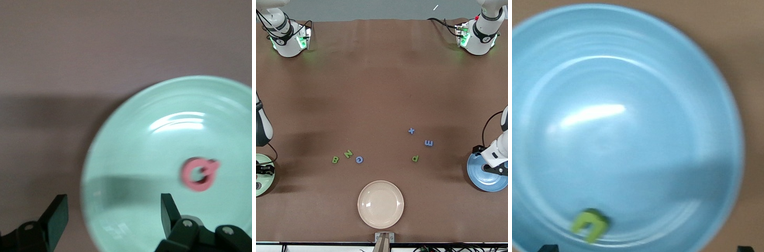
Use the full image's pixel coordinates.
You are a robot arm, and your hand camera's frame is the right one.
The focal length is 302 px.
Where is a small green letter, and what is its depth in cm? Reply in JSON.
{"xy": [588, 222], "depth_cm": 24.0}
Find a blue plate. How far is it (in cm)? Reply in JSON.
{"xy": [602, 99], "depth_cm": 22.3}
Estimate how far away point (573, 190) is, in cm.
23.9
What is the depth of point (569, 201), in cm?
24.1
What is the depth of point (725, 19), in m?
0.210
